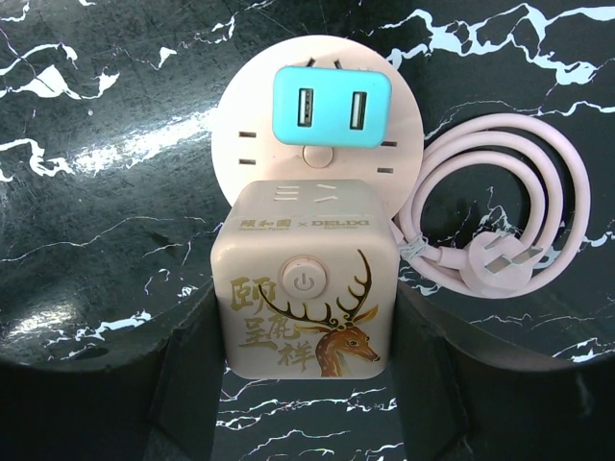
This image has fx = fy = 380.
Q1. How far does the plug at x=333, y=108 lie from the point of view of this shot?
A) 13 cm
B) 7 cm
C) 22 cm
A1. A) 13 cm

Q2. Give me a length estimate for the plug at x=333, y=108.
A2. 4 cm

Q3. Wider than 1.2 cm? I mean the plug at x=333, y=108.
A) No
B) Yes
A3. B) Yes

